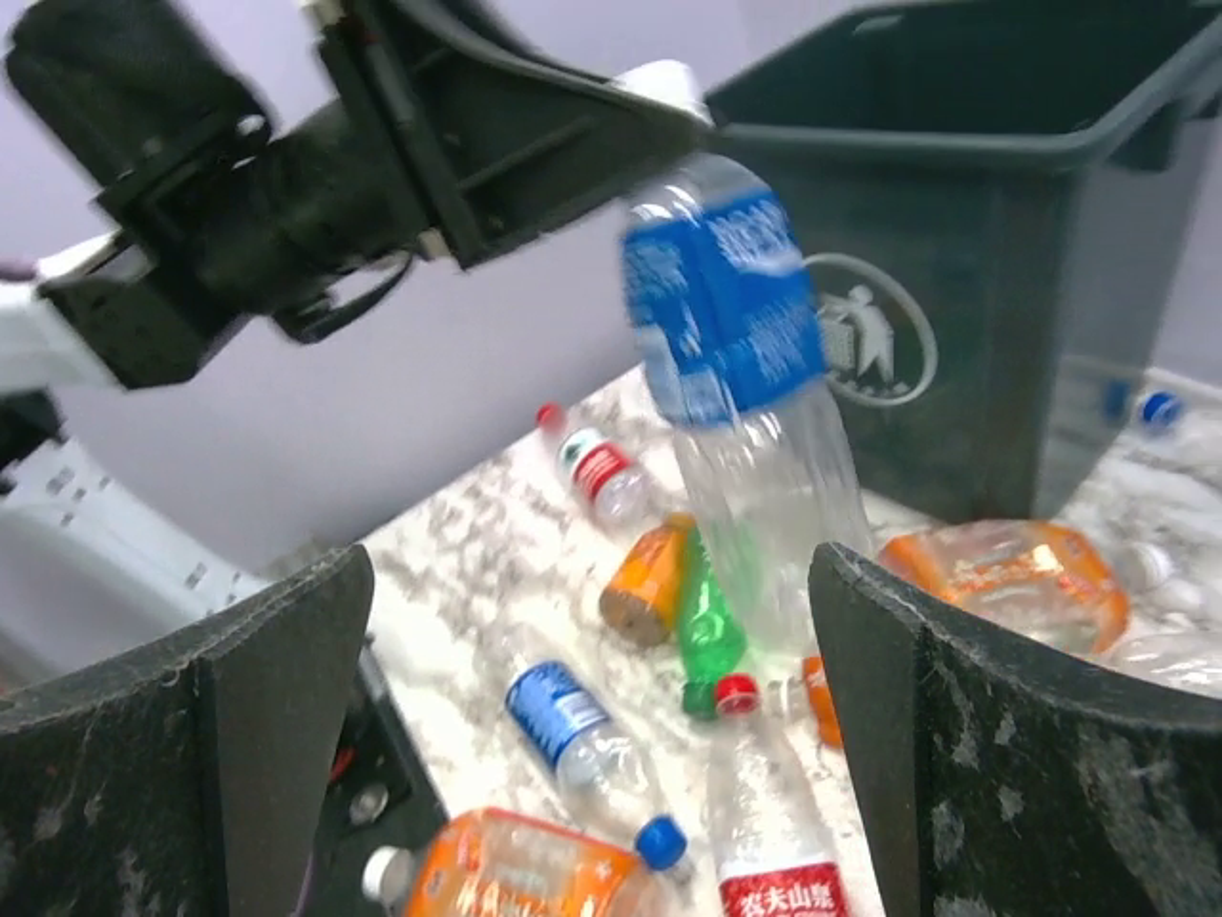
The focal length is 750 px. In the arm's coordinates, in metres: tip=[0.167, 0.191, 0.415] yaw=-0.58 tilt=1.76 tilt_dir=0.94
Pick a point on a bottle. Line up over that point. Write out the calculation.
Bottle: pixel (770, 835)
Where the gripper would land: below the picture
Gap right in the picture ≈ -0.003 m
Gap up in the picture ≈ 0.105 m
Picture right, in the arm's axes = (cos(yaw), sin(yaw)) = (cos(-0.58), sin(-0.58)) = (0.836, -0.548)
Picture up, in the arm's axes = (-sin(yaw), cos(yaw)) = (0.548, 0.836)
Move = gap right × picture right + gap up × picture up = -0.003 × (0.836, -0.548) + 0.105 × (0.548, 0.836) = (0.055, 0.089) m
Target = tip + move = (0.167, 0.191) + (0.055, 0.089) = (0.222, 0.280) m
Length of the move = √(0.055² + 0.089²) = 0.105 m
Lined up before moving (within 0.02 m)? 0.105 ≥ 0.02, so no
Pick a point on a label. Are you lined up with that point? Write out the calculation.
Label: pixel (548, 702)
Where the gripper would land: below the picture
Gap right in the picture ≈ -0.146 m
Gap up in the picture ≈ 0.215 m
Picture right, in the arm's axes = (cos(yaw), sin(yaw)) = (cos(-0.58), sin(-0.58)) = (0.836, -0.548)
Picture up, in the arm's axes = (-sin(yaw), cos(yaw)) = (0.548, 0.836)
Move = gap right × picture right + gap up × picture up = -0.146 × (0.836, -0.548) + 0.215 × (0.548, 0.836) = (-0.004, 0.260) m
Target = tip + move = (0.167, 0.191) + (-0.004, 0.260) = (0.163, 0.451) m
Length of the move = √((-0.004)² + 0.260²) = 0.260 m
Lined up (within 0.02 m)? 0.260 ≥ 0.02, so no
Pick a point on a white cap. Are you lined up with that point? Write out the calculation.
White cap: pixel (663, 81)
Where the gripper would land: below the picture
Gap right in the picture ≈ 0.036 m
Gap up in the picture ≈ 0.154 m
Picture right, in the arm's axes = (cos(yaw), sin(yaw)) = (cos(-0.58), sin(-0.58)) = (0.836, -0.548)
Picture up, in the arm's axes = (-sin(yaw), cos(yaw)) = (0.548, 0.836)
Move = gap right × picture right + gap up × picture up = 0.036 × (0.836, -0.548) + 0.154 × (0.548, 0.836) = (0.114, 0.109) m
Target = tip + move = (0.167, 0.191) + (0.114, 0.109) = (0.281, 0.300) m
Length of the move = √(0.114² + 0.109²) = 0.158 m
Lined up (within 0.02 m)? 0.158 ≥ 0.02, so no
